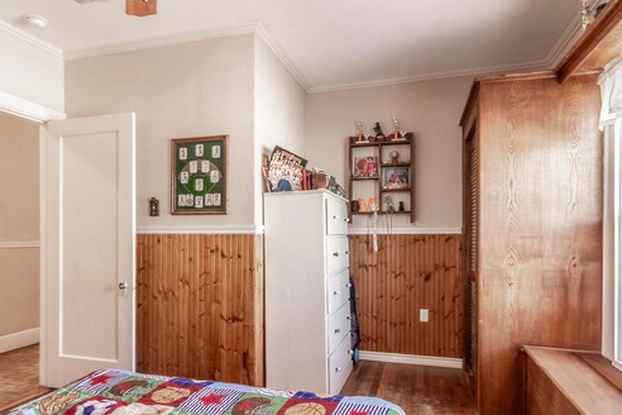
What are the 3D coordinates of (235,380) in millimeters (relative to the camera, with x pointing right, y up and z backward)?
(-522, -1191, -2880)

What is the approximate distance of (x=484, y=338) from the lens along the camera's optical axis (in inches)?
109

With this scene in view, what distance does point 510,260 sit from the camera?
2749 mm

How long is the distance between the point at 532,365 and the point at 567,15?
2.25 m

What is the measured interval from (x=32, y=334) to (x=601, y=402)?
190 inches

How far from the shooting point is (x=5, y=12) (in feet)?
8.74

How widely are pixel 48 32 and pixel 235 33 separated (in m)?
1.34

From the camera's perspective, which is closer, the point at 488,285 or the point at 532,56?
the point at 488,285

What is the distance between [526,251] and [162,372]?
258cm

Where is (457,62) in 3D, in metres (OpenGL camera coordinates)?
(1.22, 1.22, -3.78)

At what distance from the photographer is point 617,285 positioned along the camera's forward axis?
7.93 ft

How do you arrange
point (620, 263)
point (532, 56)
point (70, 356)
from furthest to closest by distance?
point (532, 56) > point (70, 356) > point (620, 263)

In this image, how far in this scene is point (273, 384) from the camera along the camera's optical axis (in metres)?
2.95

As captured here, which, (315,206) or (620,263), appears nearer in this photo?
(620,263)

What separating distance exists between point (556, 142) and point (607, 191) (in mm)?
387

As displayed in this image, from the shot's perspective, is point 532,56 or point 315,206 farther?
point 532,56

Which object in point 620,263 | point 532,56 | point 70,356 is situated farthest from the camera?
point 532,56

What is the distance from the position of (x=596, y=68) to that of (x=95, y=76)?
11.0ft

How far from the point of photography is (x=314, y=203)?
2962 millimetres

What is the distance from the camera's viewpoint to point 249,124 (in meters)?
2.93

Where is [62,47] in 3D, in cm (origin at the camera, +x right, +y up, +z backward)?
(-192, 123, -321)

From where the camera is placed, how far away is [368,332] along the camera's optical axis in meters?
4.06

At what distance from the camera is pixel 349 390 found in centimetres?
324
